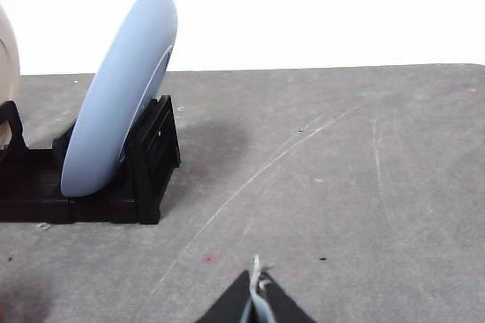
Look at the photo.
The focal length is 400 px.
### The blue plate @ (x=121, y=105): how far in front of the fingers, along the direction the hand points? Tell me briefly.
Around 17.2 centimetres forward.

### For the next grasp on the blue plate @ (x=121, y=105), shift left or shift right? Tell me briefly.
Hmm, left.

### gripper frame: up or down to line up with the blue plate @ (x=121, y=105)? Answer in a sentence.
It's up.

